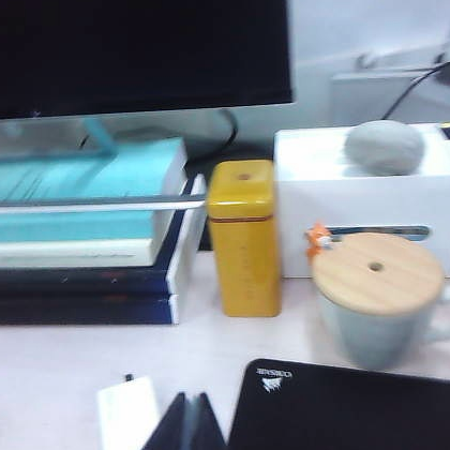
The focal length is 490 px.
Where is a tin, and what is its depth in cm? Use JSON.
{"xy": [243, 236], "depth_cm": 42.9}
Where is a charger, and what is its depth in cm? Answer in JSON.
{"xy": [128, 420], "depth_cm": 37.6}
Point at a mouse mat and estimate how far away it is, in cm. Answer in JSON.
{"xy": [402, 418], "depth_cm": 37.7}
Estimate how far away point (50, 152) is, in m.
0.641
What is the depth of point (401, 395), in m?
0.394
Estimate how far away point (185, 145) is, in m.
0.706
